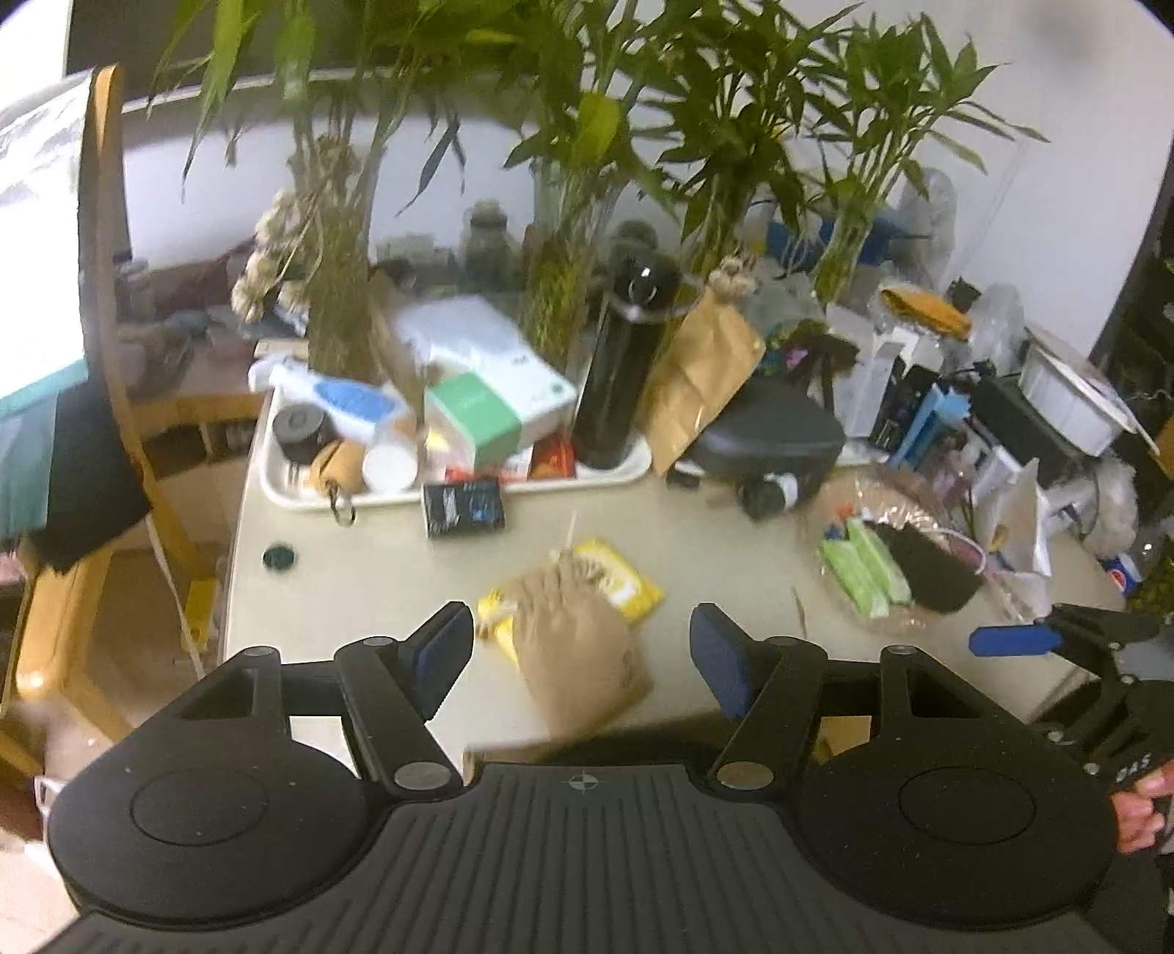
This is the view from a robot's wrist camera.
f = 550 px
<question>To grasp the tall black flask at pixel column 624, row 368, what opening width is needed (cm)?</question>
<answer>5.9</answer>
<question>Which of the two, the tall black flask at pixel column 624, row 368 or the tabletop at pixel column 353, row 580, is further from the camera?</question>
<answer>tall black flask</answer>
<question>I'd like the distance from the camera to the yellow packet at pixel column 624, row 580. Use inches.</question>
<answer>18.0</answer>
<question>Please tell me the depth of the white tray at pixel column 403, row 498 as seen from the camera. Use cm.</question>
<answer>50.2</answer>
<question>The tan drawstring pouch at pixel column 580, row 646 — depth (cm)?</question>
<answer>40.1</answer>
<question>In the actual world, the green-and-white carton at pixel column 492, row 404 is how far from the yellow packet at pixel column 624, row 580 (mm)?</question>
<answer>211</answer>
